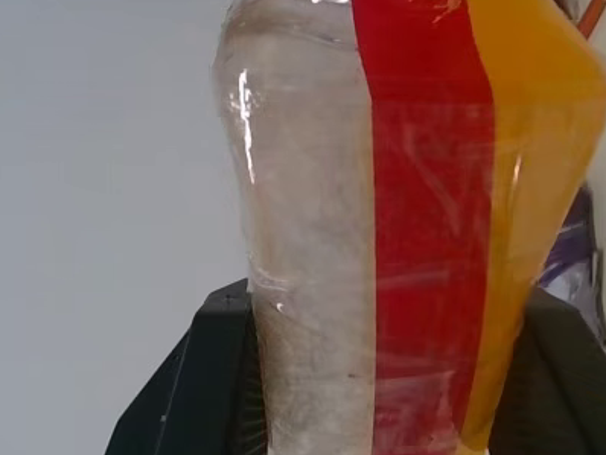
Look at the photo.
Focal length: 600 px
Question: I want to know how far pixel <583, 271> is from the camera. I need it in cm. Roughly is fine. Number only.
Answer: 45

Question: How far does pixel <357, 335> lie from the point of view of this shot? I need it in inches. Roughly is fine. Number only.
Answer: 3

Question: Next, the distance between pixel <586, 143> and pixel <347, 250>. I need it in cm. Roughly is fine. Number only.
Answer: 3

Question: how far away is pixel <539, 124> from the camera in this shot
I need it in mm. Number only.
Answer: 61

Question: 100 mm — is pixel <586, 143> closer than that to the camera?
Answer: Yes

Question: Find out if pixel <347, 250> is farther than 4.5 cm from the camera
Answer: Yes

